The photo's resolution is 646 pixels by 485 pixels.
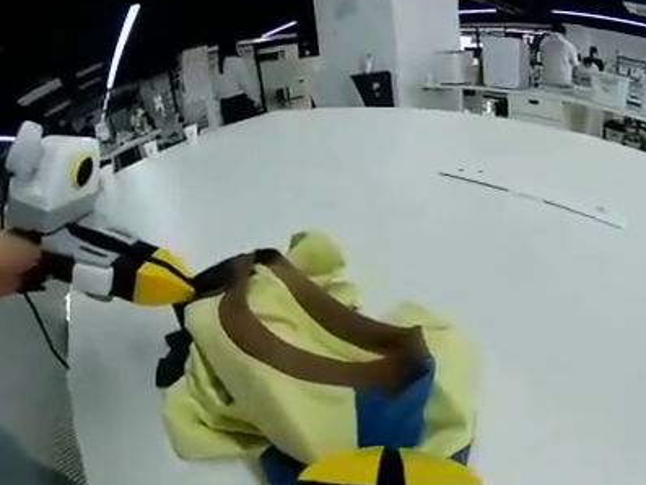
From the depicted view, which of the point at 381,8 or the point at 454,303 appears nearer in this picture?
the point at 454,303

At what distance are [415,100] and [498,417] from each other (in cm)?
302.1

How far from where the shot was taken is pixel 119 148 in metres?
4.54

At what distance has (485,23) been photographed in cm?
503.7

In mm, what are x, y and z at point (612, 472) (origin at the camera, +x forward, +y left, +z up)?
(100, -150, -120)

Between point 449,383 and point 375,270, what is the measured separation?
179 millimetres

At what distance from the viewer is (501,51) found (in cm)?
191.0

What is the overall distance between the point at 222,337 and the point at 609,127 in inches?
202.61

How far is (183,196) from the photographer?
2.288ft

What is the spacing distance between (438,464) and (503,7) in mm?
7150

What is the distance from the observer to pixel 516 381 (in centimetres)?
17.6

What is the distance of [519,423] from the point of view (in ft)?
0.49

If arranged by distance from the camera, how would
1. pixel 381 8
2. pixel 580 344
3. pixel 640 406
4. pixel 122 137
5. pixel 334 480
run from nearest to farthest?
pixel 334 480, pixel 640 406, pixel 580 344, pixel 381 8, pixel 122 137

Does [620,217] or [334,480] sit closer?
[334,480]

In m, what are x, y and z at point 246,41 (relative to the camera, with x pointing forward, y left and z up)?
(5.640, 1.597, 3.838)

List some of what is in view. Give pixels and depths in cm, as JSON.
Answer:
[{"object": "blue panel", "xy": [397, 419], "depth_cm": 12.6}]

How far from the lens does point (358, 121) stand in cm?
110.9

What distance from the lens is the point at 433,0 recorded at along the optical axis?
8.235 feet
